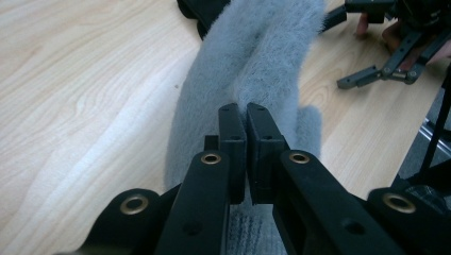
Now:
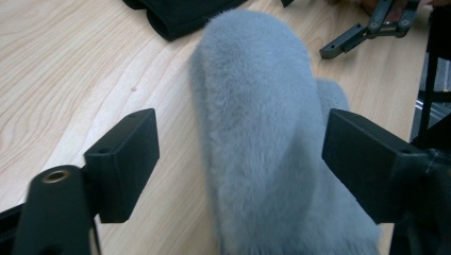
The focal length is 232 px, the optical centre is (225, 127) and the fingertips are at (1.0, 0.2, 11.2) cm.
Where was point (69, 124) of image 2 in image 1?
[125, 105]
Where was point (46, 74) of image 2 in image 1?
[112, 62]
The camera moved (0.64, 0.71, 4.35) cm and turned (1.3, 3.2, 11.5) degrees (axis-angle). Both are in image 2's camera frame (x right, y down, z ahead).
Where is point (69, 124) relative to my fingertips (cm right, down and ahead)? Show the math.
In image 1: (125, 105)
Lens distortion: small
Without the rotation = (125, 105) rotated by (-1.3, -3.2, -11.5) degrees = (107, 132)
Parallax in x = 107 - 69 = 38 px
Pixels from centre = 107 - 225 = -118 px
Depth = (focal length × move right - pixels from centre × move ahead) / parallax = (232 × 0.64 - (-118) × 4.35) / 38 = (148.48 - (-513.3)) / 38 = 661.78 / 38 = 17.4 cm
Right of the camera = (x - centre x) × depth / focal length = (69 - 225) × 17.4 / 232 = -11.7 cm
Down from the camera = (y - centre y) × depth / focal length = (124 - 127) × 17.4 / 232 = -0.2 cm
From the fingertips = (right, down, depth) - fingertips = (-11.7, -0.2, 17.4) - (1.0, 0.2, 11.2) = (-12.7, -0.4, 6.2) cm
Would closing now pinch that exact spot? no
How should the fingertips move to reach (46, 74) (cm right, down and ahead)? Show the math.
In image 1: (112, 62)
Lens distortion: small
Without the rotation = (112, 62) rotated by (-1.3, -3.2, -11.5) degrees = (86, 91)
Parallax in x = 86 - 46 = 40 px
Pixels from centre = 86 - 225 = -139 px
Depth = (focal length × move right - pixels from centre × move ahead) / parallax = (232 × 0.64 - (-139) × 4.35) / 40 = (148.48 - (-604.65)) / 40 = 753.13 / 40 = 18.8 cm
Right of the camera ≈ -14.7 cm
Down from the camera ≈ -4.3 cm
From the fingertips = (right, down, depth) - fingertips = (-14.7, -4.3, 18.8) - (1.0, 0.2, 11.2) = (-15.7, -4.5, 7.6) cm
Would closing now pinch that exact spot? no
